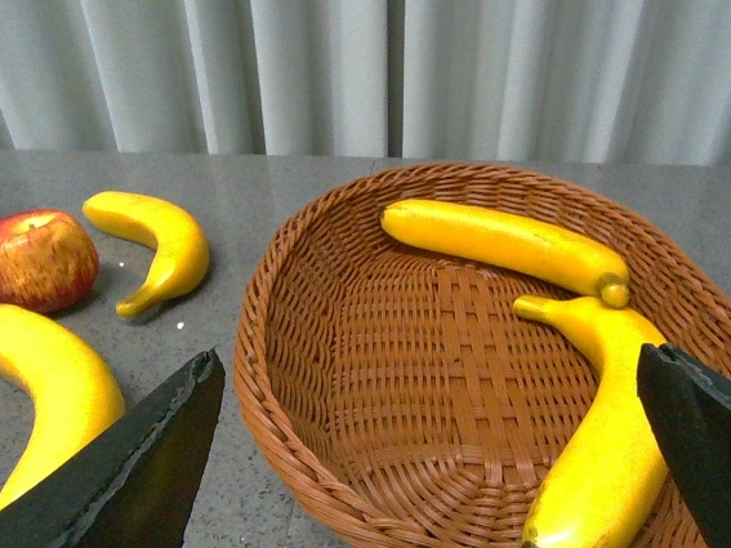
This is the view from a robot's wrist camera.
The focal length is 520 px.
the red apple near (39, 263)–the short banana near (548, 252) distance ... 33.9 cm.
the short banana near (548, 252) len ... 17.7 cm.
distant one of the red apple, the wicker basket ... The red apple.
